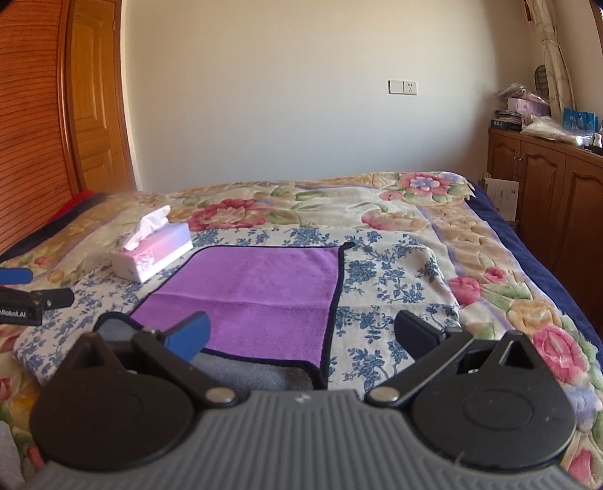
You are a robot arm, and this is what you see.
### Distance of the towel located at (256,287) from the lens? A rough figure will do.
0.40 m

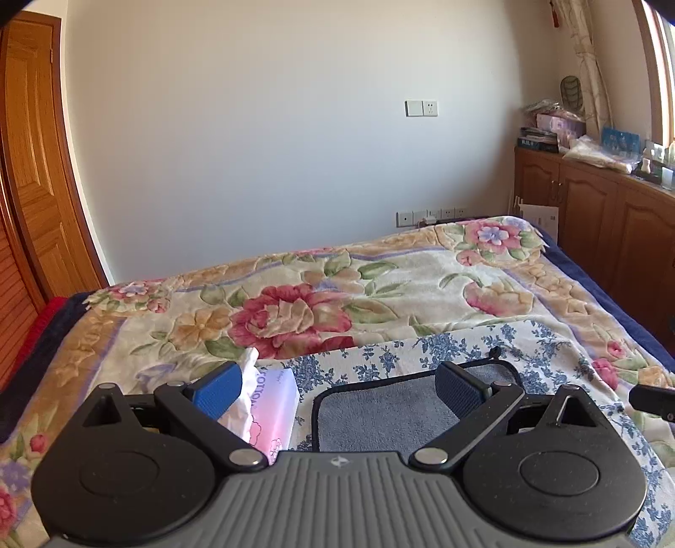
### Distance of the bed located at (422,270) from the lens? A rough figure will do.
0.75 m

